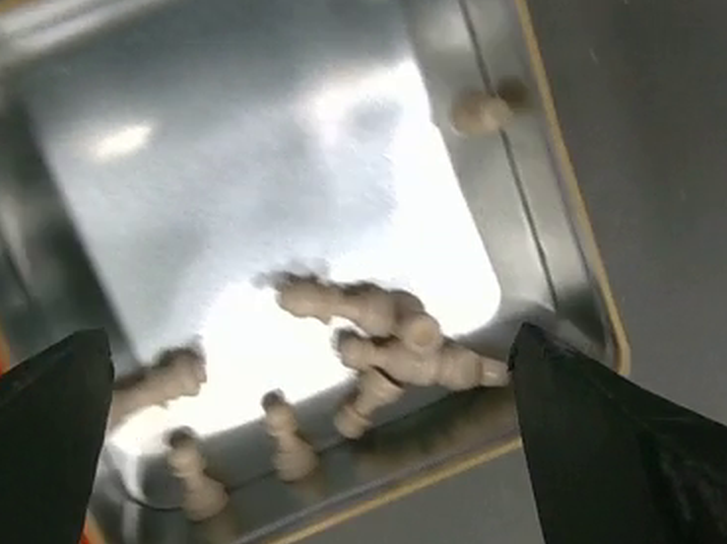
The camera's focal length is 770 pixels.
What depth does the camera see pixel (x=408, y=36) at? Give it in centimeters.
The camera is 27.7 cm from pixel (x=408, y=36).
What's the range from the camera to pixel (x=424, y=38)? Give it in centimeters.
27.9 cm, roughly.
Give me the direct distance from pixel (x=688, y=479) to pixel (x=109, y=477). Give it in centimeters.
The distance is about 22.9 cm.
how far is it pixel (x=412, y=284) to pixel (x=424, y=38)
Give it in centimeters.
It's about 9.1 cm.
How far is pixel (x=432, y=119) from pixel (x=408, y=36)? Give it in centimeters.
Around 3.1 cm.
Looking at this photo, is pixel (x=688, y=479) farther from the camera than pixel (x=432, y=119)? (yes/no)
No
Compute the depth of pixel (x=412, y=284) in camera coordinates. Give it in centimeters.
29.6 cm, roughly.
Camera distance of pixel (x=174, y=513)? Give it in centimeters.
The depth is 28.2 cm.
